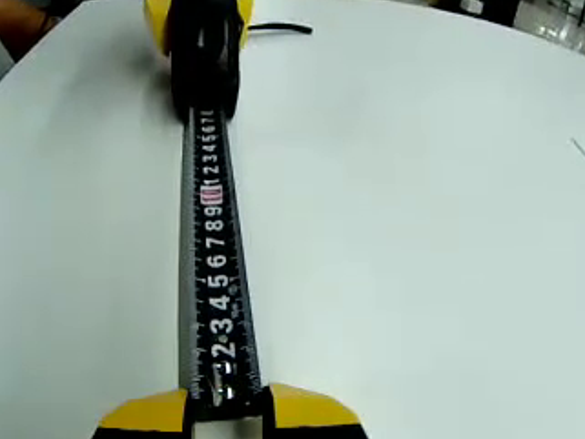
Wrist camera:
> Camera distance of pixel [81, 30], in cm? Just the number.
37.6
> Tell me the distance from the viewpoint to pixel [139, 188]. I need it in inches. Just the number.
7.7
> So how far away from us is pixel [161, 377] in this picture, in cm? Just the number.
12.8
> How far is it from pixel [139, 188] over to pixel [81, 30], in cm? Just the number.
32.8
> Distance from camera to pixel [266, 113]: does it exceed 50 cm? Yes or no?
No
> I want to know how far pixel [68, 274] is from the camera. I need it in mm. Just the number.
151
